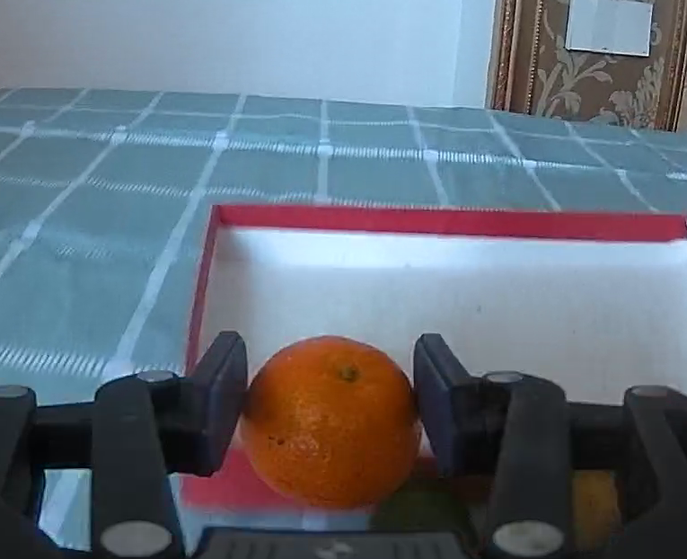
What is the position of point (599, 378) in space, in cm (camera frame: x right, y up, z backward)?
(12.0, -4.9, -29.8)

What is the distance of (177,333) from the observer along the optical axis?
0.311 metres

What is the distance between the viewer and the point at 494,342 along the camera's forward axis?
317mm

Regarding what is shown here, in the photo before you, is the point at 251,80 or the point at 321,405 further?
the point at 251,80

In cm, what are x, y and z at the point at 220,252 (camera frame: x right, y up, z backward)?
(-6.6, 1.4, -35.6)

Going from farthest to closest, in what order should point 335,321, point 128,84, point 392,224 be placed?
point 128,84
point 392,224
point 335,321

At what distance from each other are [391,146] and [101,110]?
28.9 centimetres

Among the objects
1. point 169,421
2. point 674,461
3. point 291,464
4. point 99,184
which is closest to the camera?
point 674,461

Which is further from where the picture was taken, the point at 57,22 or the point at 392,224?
the point at 57,22

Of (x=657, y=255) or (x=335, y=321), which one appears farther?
(x=657, y=255)

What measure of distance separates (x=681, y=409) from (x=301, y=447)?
0.071 m

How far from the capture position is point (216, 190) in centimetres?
46.7

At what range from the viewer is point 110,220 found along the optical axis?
1.334 feet

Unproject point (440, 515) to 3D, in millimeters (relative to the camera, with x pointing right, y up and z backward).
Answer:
(29, -71, -190)

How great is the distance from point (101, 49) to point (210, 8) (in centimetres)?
15.9

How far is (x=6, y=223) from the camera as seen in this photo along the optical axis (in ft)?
1.261

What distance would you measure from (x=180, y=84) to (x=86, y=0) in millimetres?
175

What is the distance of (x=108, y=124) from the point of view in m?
0.578

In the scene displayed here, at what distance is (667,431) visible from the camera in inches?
3.38

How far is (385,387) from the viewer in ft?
0.441

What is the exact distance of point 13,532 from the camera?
0.061m

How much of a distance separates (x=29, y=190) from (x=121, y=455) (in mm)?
411

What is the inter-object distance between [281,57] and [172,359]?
691 mm
